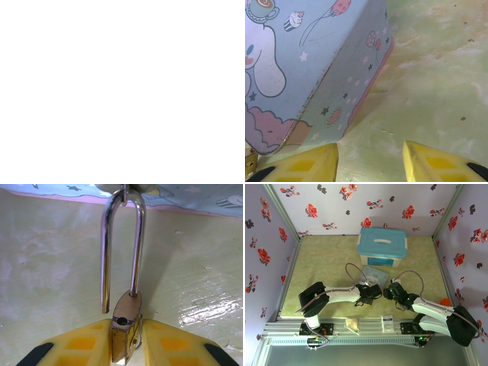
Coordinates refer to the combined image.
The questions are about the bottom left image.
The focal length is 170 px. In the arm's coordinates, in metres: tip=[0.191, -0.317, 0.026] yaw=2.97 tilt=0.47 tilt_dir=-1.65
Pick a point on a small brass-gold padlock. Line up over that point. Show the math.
Small brass-gold padlock: pixel (126, 312)
Spot straight below the gripper: (127, 316)
Gap right in the picture ~ 0.000 m
Gap up in the picture ~ 0.006 m
Picture right, in the arm's axes = (cos(yaw), sin(yaw)) = (cos(2.97), sin(2.97)) = (-0.985, 0.171)
Picture up, in the arm's axes = (-sin(yaw), cos(yaw)) = (-0.171, -0.985)
Move = gap right * picture right + gap up * picture up = 0.000 * (-0.985, 0.171) + 0.006 * (-0.171, -0.985) = (-0.001, -0.006) m
Goal = tip + move = (0.191, -0.317) + (-0.001, -0.006) = (0.190, -0.323) m
Distance to move = sqrt((-0.001)**2 + (-0.006)**2) = 0.006 m
Lined up before the move (within 0.02 m)? 0.006 < 0.02, so yes
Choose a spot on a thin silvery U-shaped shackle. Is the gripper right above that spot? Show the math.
Thin silvery U-shaped shackle: pixel (105, 248)
Spot straight below the gripper: (127, 316)
Gap right in the picture ~ -0.008 m
Gap up in the picture ~ 0.038 m
Picture right, in the arm's axes = (cos(yaw), sin(yaw)) = (cos(2.97), sin(2.97)) = (-0.985, 0.171)
Picture up, in the arm's axes = (-sin(yaw), cos(yaw)) = (-0.171, -0.985)
Move = gap right * picture right + gap up * picture up = -0.008 * (-0.985, 0.171) + 0.038 * (-0.171, -0.985) = (0.001, -0.039) m
Goal = tip + move = (0.191, -0.317) + (0.001, -0.039) = (0.192, -0.356) m
Distance to move = sqrt(0.001**2 + (-0.039)**2) = 0.039 m
Lined up (within 0.02 m)? 0.039 >= 0.02, so no
